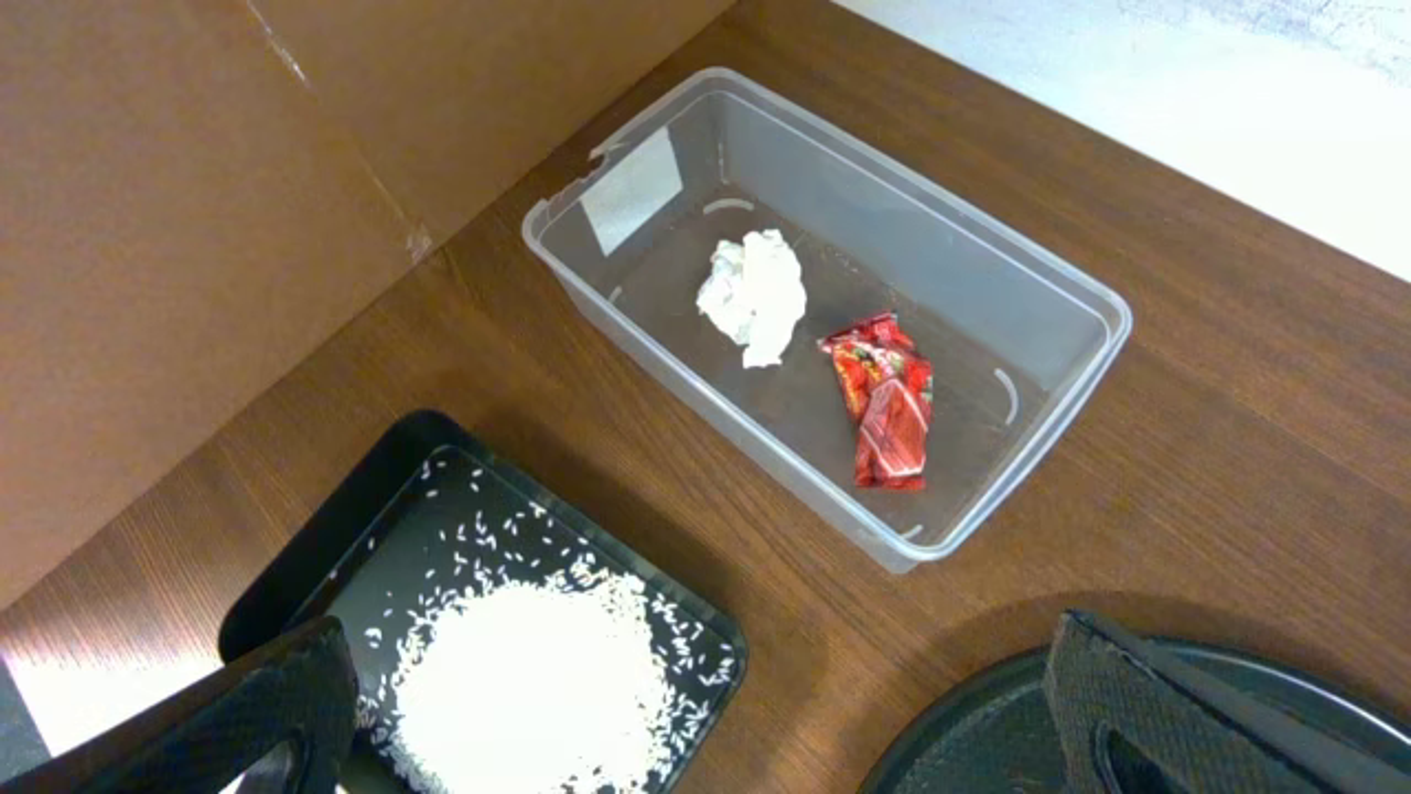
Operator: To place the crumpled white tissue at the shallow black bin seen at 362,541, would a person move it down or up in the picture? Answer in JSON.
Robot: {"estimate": "down"}
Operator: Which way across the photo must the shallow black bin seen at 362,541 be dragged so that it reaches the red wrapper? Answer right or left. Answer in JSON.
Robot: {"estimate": "right"}
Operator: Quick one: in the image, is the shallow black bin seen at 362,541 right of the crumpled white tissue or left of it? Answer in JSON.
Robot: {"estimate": "left"}
